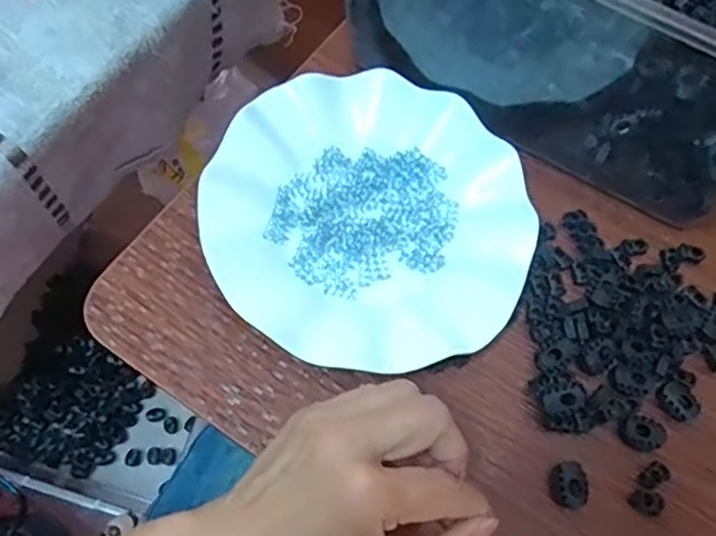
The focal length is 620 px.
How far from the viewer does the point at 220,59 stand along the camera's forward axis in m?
0.56

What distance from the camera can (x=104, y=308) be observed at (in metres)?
0.34

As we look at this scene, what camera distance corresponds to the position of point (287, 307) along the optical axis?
0.33 metres

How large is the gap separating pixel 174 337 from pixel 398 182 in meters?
0.16

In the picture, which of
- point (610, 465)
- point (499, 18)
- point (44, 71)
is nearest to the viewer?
point (610, 465)

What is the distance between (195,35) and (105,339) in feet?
0.90

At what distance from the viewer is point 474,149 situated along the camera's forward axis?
0.38 m

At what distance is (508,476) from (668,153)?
0.743ft

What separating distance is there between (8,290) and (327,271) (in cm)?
29.3

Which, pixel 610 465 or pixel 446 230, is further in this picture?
pixel 446 230

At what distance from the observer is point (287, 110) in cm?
37.8

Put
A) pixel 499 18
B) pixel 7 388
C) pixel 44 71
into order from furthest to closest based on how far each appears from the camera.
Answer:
pixel 7 388 > pixel 44 71 > pixel 499 18

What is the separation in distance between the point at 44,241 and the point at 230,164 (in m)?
0.23

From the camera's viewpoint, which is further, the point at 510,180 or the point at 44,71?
the point at 44,71

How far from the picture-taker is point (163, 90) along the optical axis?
0.50 metres

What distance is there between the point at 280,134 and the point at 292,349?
0.442 ft

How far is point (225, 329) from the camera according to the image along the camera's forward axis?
1.130 feet

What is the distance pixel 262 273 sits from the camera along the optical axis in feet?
1.12

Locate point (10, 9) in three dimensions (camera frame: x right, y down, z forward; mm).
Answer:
(-242, -180, 434)

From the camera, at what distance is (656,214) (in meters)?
0.39

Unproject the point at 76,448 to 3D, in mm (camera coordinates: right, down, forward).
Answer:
(-347, 223, 769)

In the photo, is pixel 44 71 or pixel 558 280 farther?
pixel 44 71

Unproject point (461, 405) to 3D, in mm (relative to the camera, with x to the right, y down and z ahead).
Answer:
(56, 75, 339)
